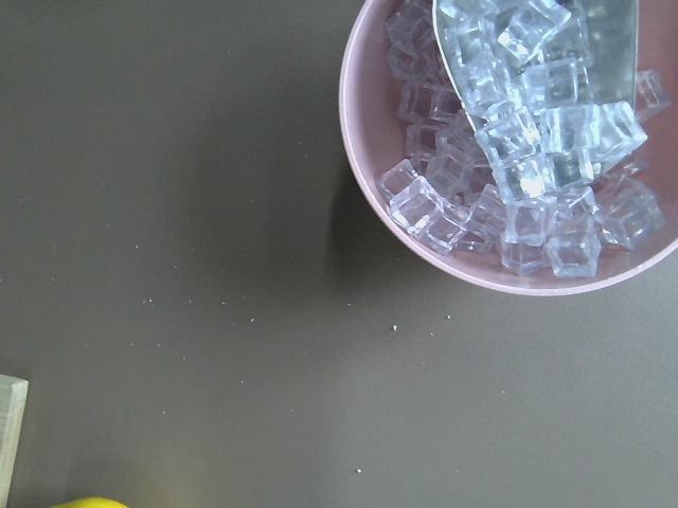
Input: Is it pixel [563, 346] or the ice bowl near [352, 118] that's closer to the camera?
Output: ice bowl near [352, 118]
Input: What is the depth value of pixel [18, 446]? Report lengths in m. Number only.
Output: 0.344
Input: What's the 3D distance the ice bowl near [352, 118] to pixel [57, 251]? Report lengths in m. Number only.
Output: 0.240
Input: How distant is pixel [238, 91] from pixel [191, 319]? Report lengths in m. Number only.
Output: 0.165
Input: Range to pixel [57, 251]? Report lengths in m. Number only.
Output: 0.350
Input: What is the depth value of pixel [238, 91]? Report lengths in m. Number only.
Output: 0.350
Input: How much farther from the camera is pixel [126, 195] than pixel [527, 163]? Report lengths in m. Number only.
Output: 0.095
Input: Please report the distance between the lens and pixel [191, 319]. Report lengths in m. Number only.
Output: 0.344
